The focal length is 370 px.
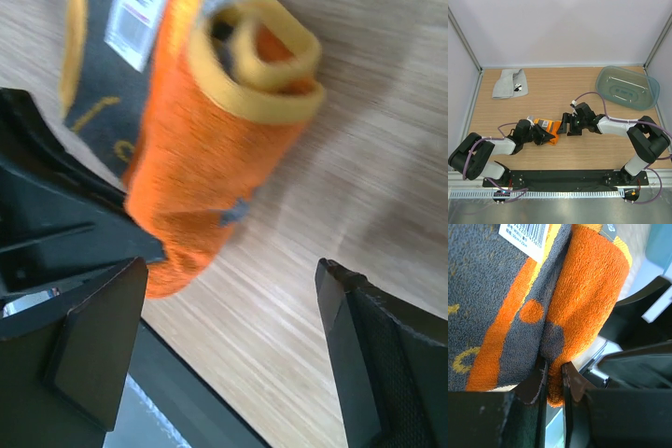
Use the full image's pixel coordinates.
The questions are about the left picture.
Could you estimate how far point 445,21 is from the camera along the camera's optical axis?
10.2 cm

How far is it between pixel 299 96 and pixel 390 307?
0.072 metres

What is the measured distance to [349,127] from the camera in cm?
13.3

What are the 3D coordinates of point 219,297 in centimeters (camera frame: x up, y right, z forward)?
(-4.7, -0.3, 23.5)

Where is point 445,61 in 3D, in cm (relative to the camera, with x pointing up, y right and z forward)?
(4.8, 6.6, 10.5)

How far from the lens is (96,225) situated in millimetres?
173

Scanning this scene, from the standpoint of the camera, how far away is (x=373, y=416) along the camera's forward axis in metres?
0.089

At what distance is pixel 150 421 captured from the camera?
1.372 feet

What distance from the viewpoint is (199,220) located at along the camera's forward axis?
15.9 cm

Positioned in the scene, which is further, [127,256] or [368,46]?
[127,256]

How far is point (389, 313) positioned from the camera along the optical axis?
89 mm

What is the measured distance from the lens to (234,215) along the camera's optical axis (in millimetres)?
168

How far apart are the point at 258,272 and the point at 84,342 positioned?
0.119 m

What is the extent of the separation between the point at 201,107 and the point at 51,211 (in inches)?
3.92

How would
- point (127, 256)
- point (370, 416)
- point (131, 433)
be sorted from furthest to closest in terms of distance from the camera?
point (131, 433) > point (127, 256) > point (370, 416)

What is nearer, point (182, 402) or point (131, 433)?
point (182, 402)

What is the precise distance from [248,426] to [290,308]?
13.5cm

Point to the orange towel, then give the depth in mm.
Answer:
(212, 159), 129 mm
